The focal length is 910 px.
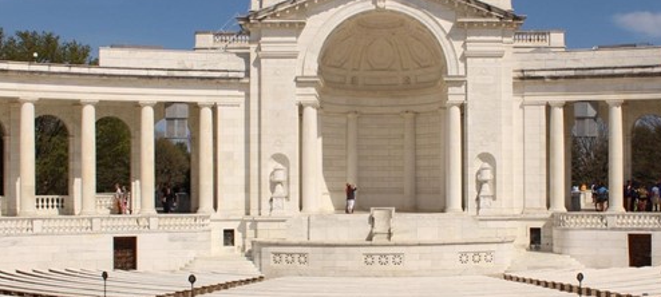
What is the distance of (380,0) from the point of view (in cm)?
5257

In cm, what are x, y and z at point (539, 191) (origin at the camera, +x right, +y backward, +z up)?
(1261, -5403, -261)

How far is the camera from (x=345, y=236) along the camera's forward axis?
49.3 metres

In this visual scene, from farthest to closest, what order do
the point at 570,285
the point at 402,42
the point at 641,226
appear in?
the point at 402,42
the point at 641,226
the point at 570,285

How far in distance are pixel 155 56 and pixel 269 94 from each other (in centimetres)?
775

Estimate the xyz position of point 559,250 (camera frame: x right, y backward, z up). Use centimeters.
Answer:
(1266, -4939, -565)

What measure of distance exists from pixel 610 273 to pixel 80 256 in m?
27.0

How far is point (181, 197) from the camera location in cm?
6145

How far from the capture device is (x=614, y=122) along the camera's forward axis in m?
51.7

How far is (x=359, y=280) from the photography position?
41.5 meters

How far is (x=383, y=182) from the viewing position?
202 feet

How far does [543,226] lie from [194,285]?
78.6ft

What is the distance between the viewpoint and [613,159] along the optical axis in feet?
168

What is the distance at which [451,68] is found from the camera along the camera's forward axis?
5301cm

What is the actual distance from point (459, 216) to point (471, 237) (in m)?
2.87

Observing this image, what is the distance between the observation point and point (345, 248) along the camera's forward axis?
4411cm

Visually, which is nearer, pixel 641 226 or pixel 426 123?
pixel 641 226

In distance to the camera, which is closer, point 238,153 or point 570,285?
point 570,285

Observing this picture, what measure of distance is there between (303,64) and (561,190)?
1694 cm

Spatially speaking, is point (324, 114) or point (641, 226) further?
point (324, 114)

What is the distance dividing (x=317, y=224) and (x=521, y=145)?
13.9 metres

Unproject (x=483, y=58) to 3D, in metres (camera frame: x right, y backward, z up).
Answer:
(8.95, -52.71, 5.28)

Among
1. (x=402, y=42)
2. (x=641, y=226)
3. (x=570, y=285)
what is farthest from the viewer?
(x=402, y=42)
